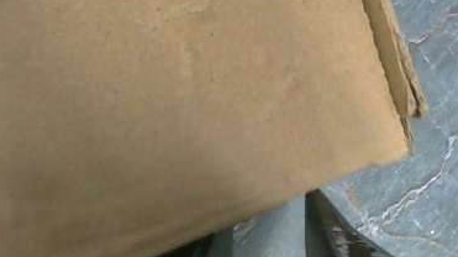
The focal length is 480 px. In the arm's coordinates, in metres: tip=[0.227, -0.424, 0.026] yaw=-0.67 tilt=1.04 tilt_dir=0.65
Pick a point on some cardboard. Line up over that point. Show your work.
Cardboard: pixel (135, 45)
Going straight down, the gripper lands at: (252, 201)
Offset right in the image ~ -0.044 m
Offset up in the image ~ 0.034 m
Image right, in the arm's axes = (cos(yaw), sin(yaw)) = (cos(-0.67), sin(-0.67)) = (0.784, -0.621)
Image up, in the arm's axes = (-sin(yaw), cos(yaw)) = (0.621, 0.784)
Move = offset right * image right + offset up * image up = -0.044 * (0.784, -0.621) + 0.034 * (0.621, 0.784) = (-0.013, 0.054) m
Goal = tip + move = (0.227, -0.424) + (-0.013, 0.054) = (0.214, -0.370) m
Length of the move = sqrt((-0.013)**2 + 0.054**2) = 0.056 m
Lined up before moving (within 0.02 m)? 0.056 >= 0.02, so no
